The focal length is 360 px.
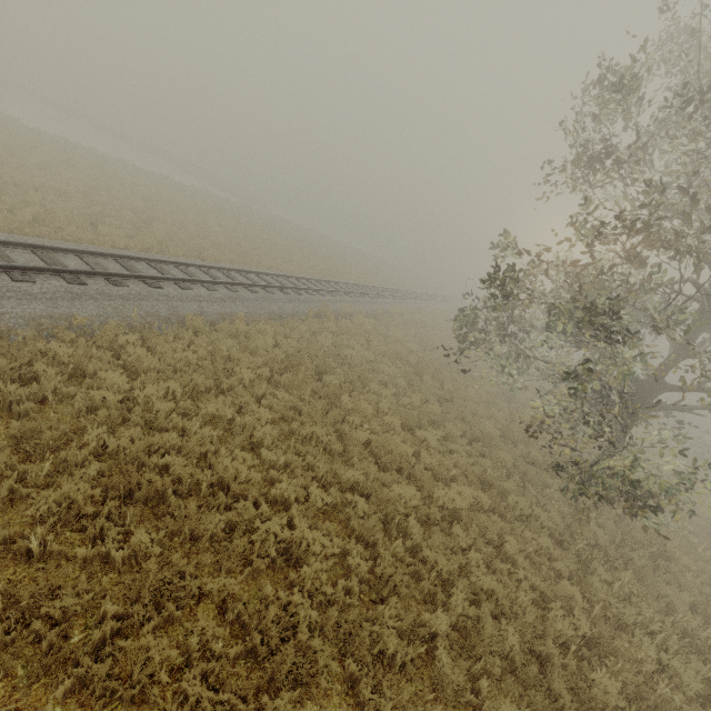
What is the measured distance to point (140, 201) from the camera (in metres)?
21.1

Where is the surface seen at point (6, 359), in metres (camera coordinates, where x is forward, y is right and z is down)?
(6.14, -6.03, 0.07)

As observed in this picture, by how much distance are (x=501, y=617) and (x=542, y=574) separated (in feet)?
6.84

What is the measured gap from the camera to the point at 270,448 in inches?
300

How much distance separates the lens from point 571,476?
26.9ft

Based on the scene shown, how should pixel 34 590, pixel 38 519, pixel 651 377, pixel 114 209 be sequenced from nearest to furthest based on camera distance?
pixel 34 590 < pixel 38 519 < pixel 651 377 < pixel 114 209

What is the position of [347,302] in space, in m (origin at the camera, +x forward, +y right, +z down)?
(21.23, -0.50, -3.15)

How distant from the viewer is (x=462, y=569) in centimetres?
714

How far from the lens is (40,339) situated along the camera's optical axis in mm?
7410

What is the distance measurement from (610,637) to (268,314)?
12977 mm

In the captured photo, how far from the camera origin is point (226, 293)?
13328 mm

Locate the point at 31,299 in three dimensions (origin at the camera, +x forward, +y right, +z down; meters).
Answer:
(8.01, -7.29, -1.26)

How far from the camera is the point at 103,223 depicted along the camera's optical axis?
1572 centimetres

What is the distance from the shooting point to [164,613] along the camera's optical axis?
4.24 m

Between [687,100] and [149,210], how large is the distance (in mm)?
23892

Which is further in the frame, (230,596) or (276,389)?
(276,389)

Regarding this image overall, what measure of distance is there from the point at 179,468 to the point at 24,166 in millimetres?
21452

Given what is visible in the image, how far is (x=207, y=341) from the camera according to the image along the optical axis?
34.2 feet

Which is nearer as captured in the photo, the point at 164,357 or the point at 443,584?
the point at 443,584

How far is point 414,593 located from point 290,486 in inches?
113

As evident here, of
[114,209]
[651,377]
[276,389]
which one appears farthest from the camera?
[114,209]
